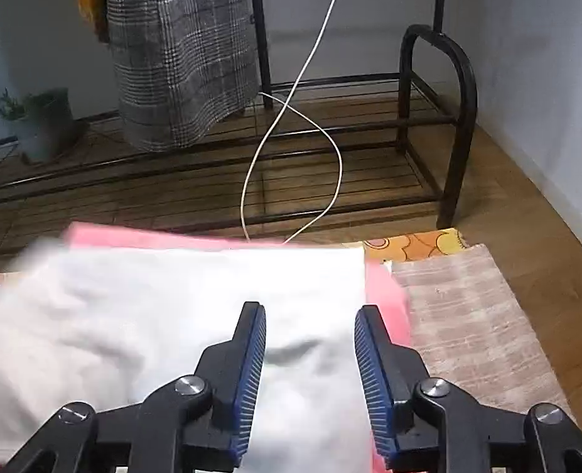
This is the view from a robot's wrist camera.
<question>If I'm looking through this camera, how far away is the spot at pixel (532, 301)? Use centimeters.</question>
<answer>64.1 cm.</answer>
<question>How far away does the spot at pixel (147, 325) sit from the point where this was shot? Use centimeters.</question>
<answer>19.6 cm.</answer>
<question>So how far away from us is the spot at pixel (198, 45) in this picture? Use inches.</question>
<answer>16.9 in.</answer>
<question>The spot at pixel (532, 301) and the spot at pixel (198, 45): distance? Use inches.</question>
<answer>28.6 in.</answer>
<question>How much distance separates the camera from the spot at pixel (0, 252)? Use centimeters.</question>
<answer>79.8 cm.</answer>
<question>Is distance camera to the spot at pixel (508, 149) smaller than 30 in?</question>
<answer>No.</answer>
